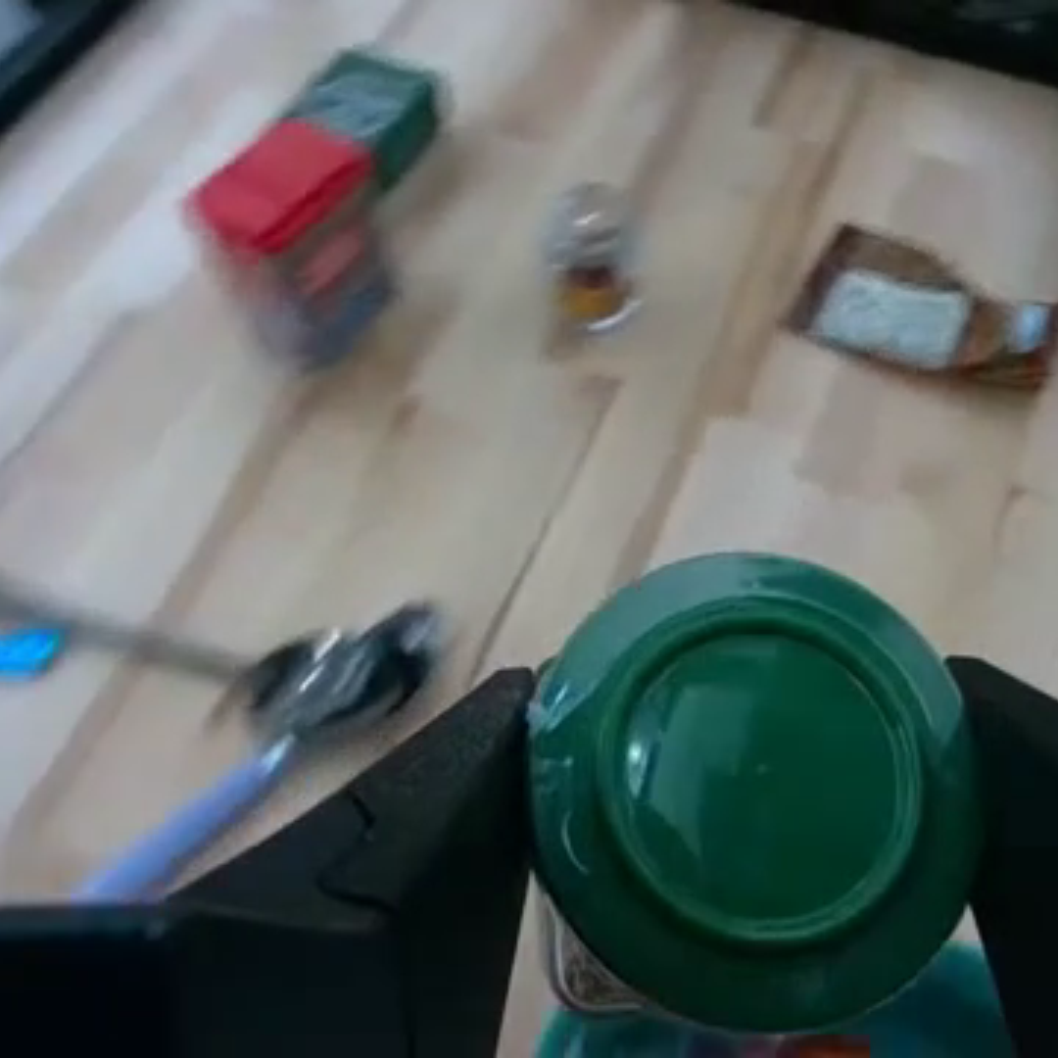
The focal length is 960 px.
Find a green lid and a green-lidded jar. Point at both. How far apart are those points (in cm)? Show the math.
Green lid: at (756, 821), depth ≈ 8.8 cm
Green-lidded jar: at (371, 98), depth ≈ 46.9 cm
Gap across the image ≈ 28.4 cm
Depth gap = 46.9 - 8.8 = 38.1 cm
Straight-line distance = √(gap across the image² + depth gap²) = √(28.4² + 38.1²) = 47.5 cm
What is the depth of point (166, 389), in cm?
42.4
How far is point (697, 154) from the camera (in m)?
0.499
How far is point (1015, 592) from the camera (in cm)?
38.9
